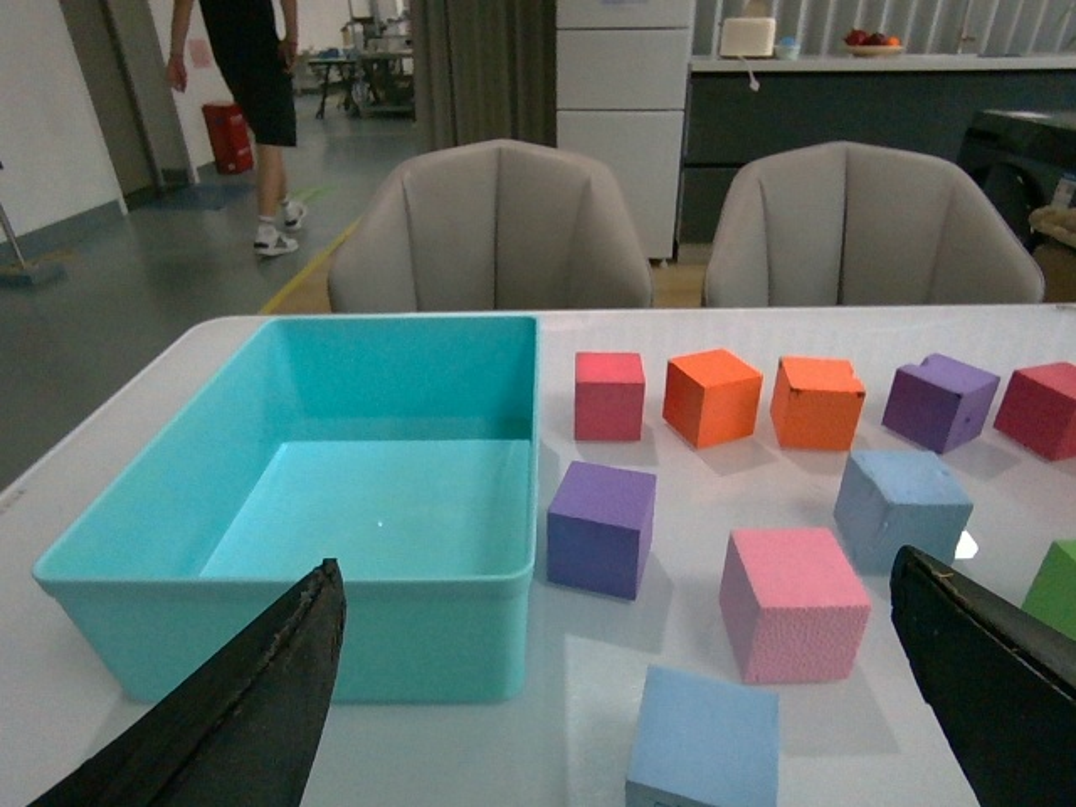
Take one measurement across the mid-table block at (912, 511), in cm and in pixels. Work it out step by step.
Actual size ≈ 8.8 cm
Opposite edges: (834, 511), (970, 511)
Apparent size = 970 − 834 = 136 px
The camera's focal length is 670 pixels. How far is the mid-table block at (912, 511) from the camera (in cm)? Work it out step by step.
Depth = focal length × actual size / apparent size = 670 × 8.8 / 136 = 43.4 cm
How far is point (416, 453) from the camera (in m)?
0.58
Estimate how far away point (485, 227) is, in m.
1.06
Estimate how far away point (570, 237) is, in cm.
101.9
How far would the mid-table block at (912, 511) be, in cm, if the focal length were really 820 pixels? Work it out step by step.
Depth = focal length × actual size / apparent size = 820 × 8.8 / 136 = 53.1 cm
